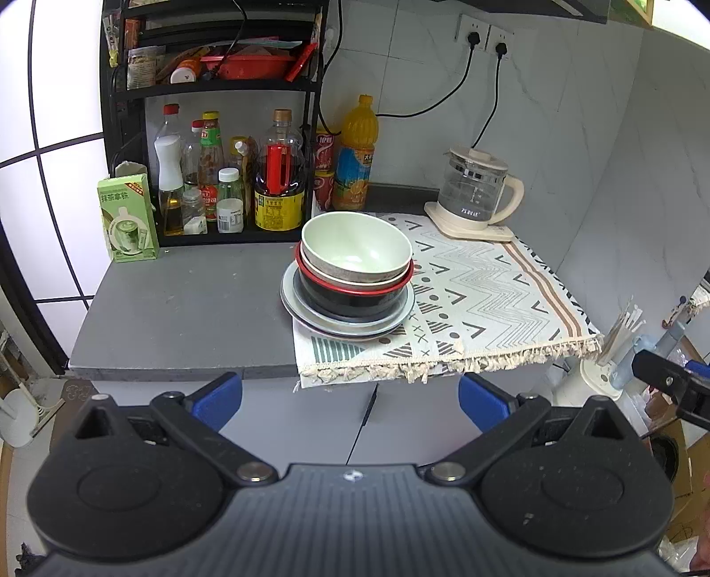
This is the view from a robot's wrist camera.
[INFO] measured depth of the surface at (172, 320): 44.6 cm
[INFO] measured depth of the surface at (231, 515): 4.5 cm
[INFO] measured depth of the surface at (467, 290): 59.8 cm
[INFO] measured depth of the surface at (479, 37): 57.5 cm
